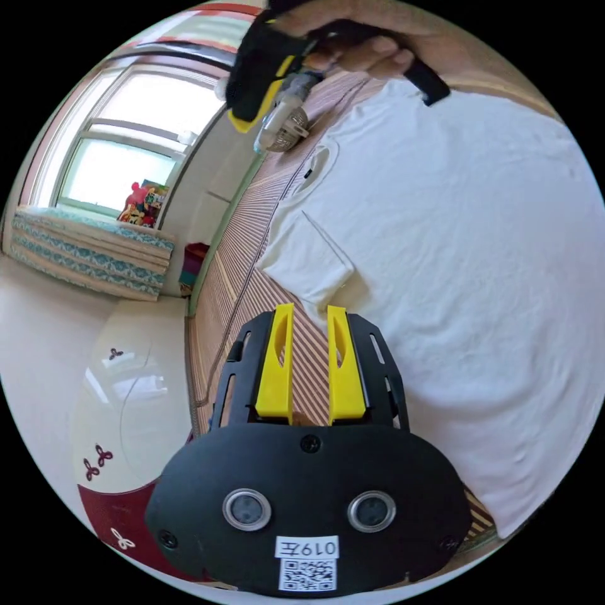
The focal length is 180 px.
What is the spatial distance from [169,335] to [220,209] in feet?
4.66

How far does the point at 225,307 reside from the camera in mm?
864

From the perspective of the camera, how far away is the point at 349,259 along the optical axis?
302mm

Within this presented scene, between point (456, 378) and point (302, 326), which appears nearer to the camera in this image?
point (456, 378)

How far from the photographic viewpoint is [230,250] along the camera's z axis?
104.6 cm

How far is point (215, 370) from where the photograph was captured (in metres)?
0.82

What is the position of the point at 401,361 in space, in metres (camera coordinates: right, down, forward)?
(0.127, 0.069, 0.208)

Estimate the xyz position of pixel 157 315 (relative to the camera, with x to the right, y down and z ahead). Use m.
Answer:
(-1.545, 0.070, 1.481)

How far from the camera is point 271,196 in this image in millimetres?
716

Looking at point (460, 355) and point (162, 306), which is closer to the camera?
point (460, 355)

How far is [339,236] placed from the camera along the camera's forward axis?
32.9 centimetres

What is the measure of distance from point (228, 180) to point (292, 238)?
1.81m

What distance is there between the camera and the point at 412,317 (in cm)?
20.7

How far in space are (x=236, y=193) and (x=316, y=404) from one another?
1.99 m

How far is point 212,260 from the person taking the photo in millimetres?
1413

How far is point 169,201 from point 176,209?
12.7cm

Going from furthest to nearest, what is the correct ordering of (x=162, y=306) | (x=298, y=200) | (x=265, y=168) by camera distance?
(x=162, y=306) > (x=265, y=168) > (x=298, y=200)

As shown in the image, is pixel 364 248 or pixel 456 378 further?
pixel 364 248

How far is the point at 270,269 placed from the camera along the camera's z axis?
49.3 centimetres

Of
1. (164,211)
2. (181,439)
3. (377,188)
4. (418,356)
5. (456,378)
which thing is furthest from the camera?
(164,211)

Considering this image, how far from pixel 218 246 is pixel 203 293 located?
447 mm

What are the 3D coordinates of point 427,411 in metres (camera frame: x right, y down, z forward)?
(0.153, 0.127, 0.166)

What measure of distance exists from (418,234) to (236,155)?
2.16 m
